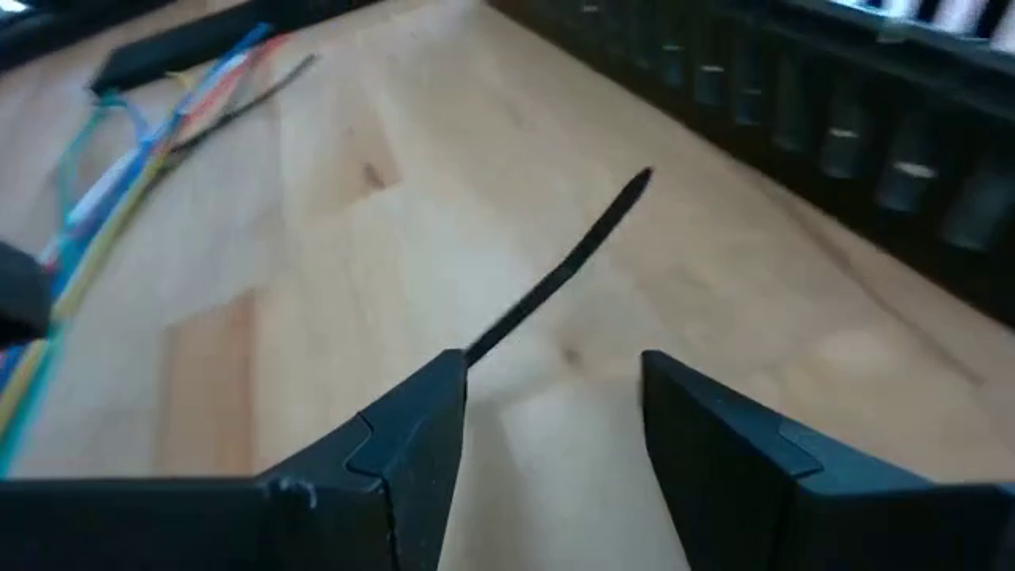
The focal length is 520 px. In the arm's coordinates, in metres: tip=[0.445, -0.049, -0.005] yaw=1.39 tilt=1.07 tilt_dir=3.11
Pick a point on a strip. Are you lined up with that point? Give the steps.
Strip: pixel (524, 310)
Going straight down, the gripper lands at: (566, 396)
Gap right in the image ≈ -0.009 m
Gap up in the image ≈ 0.026 m
Image right, in the arm's axes = (cos(yaw), sin(yaw)) = (cos(1.39), sin(1.39)) = (0.180, 0.984)
Image up, in the arm's axes = (-sin(yaw), cos(yaw)) = (-0.984, 0.180)
Move = gap right × image right + gap up × image up = -0.009 × (0.180, 0.984) + 0.026 × (-0.984, 0.180) = (-0.027, -0.004) m
Goal = tip + move = (0.445, -0.049) + (-0.027, -0.004) = (0.418, -0.053) m
Length of the move = √((-0.027)² + (-0.004)²) = 0.027 m
Lined up (within 0.02 m)? 0.027 ≥ 0.02, so no
